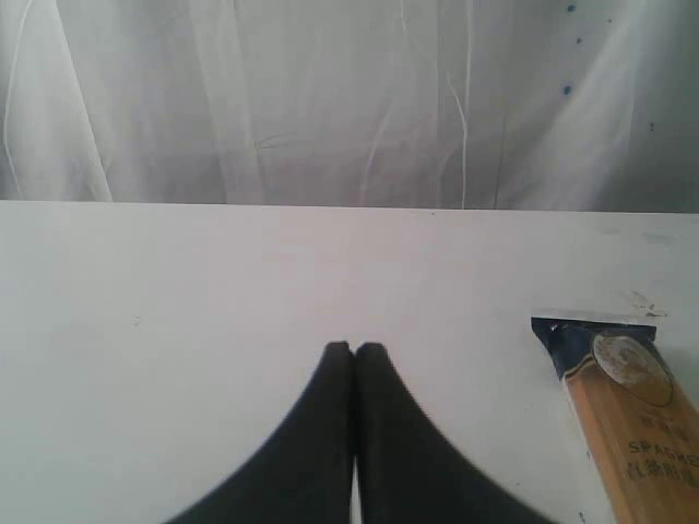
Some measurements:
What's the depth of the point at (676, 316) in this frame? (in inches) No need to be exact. About 19 in
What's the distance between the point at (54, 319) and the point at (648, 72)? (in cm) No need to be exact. About 74 cm
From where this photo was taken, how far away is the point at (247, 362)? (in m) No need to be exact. About 0.44 m
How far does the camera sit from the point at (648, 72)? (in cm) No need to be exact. About 69 cm
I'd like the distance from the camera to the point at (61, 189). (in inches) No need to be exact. About 34 in
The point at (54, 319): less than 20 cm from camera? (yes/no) No
